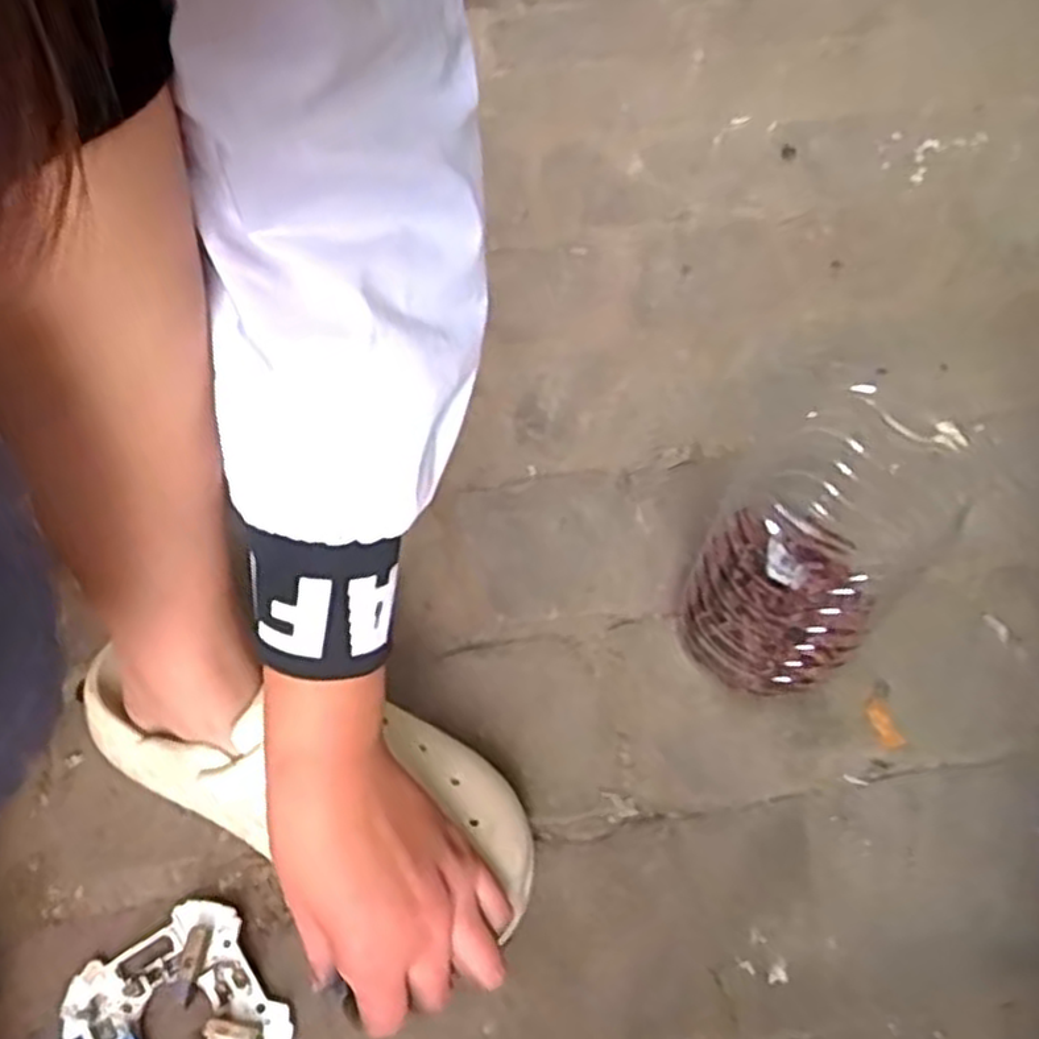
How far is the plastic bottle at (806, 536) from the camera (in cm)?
50.1
